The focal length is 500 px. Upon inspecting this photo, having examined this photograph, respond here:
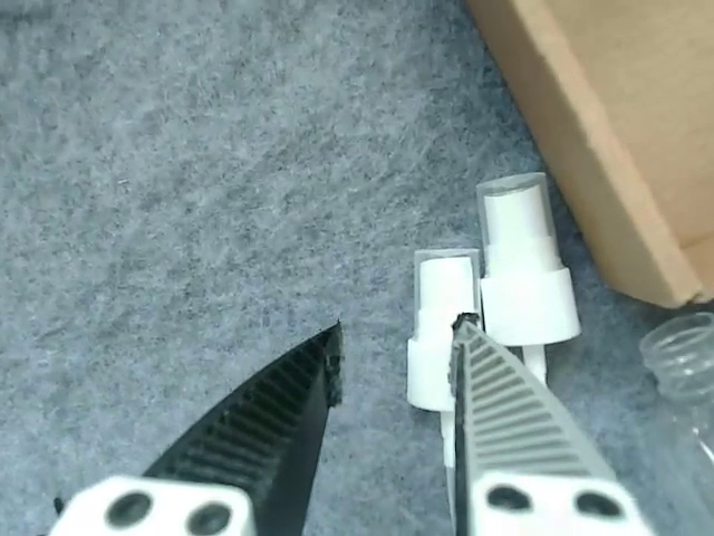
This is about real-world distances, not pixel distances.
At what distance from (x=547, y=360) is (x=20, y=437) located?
6.83 inches

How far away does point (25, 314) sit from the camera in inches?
6.58

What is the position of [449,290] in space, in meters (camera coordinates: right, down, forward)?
(0.024, 0.006, 0.129)

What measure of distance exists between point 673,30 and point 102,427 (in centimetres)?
20.2

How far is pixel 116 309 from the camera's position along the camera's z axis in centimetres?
16.1

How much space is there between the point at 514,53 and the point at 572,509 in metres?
0.089

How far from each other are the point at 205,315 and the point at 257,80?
0.236 ft

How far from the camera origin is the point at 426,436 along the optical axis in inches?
5.82

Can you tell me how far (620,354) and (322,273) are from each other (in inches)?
3.36

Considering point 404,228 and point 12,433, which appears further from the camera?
point 12,433

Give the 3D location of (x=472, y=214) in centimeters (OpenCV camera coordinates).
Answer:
(3.3, -1.4, 14.1)

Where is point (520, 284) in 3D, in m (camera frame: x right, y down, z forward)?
(0.040, 0.004, 0.124)

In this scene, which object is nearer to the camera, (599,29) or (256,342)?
(599,29)

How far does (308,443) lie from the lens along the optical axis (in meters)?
0.107

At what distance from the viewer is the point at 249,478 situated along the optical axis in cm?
8.6

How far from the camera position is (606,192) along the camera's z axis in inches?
3.89

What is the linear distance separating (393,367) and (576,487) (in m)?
0.074

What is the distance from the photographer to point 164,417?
0.530 ft

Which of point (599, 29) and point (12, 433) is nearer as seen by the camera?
point (599, 29)

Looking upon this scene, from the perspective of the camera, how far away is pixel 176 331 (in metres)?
0.158

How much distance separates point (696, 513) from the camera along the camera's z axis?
137mm
